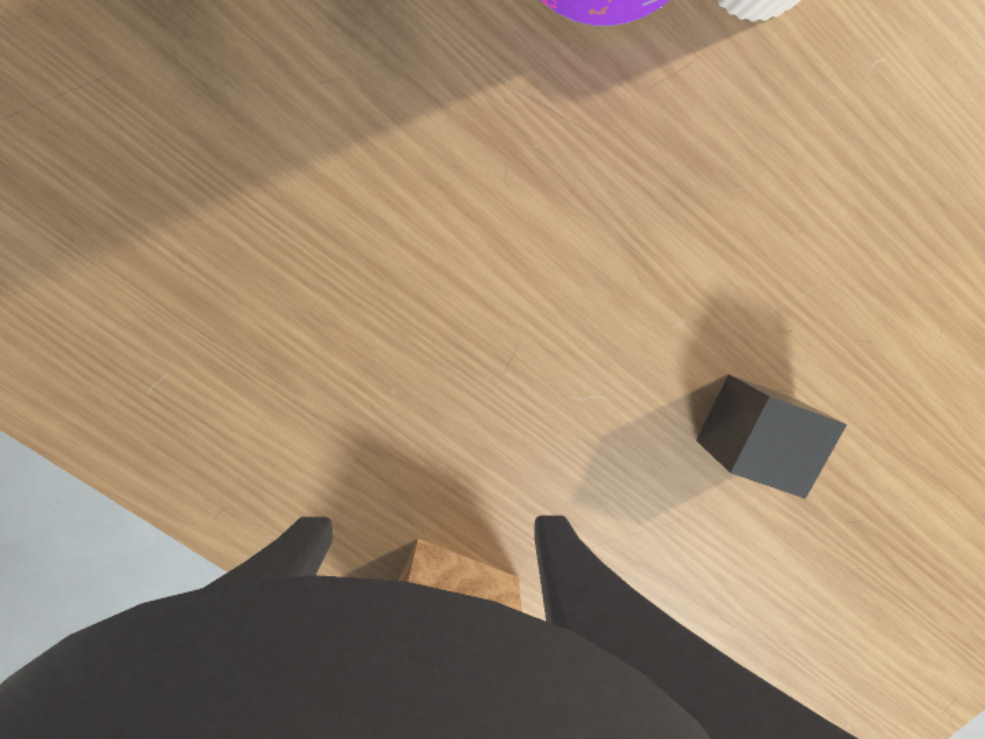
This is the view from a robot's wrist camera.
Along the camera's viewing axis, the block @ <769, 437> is 13.6 centimetres out.
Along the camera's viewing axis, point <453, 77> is 13.5 centimetres out.
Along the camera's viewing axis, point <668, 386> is 15.7 centimetres out.
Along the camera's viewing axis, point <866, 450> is 16.3 centimetres out.
